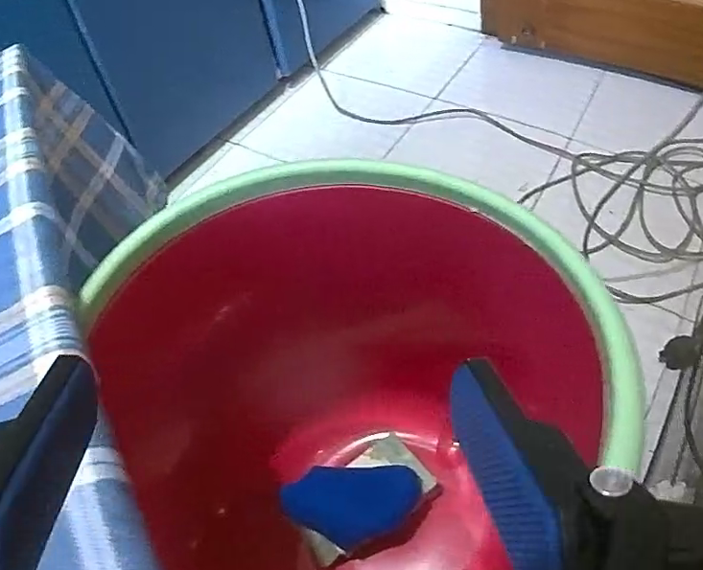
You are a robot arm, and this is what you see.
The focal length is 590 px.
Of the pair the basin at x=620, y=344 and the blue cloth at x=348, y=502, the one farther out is the blue cloth.
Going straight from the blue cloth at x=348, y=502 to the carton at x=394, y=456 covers 51 mm.
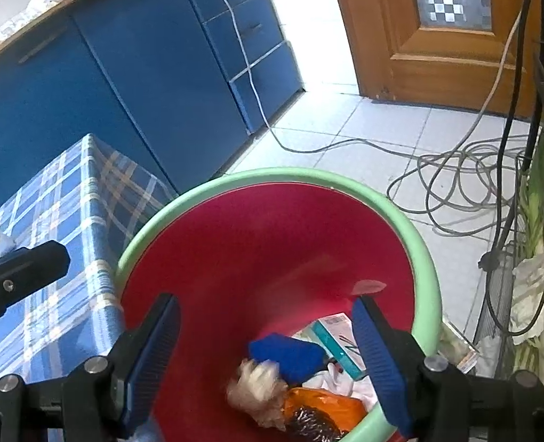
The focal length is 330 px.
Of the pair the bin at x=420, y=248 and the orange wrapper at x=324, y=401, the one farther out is the orange wrapper.
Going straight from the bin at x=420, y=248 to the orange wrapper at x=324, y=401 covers 230 mm.
